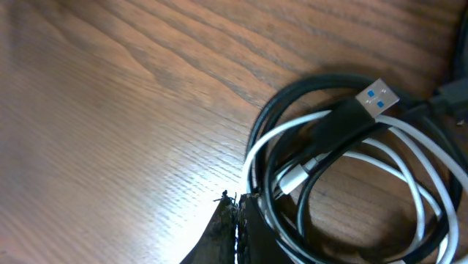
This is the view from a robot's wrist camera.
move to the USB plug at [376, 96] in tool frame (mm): right by 64, up by 42, forward by 29
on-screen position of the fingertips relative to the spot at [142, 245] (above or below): above
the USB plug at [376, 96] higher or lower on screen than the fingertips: higher
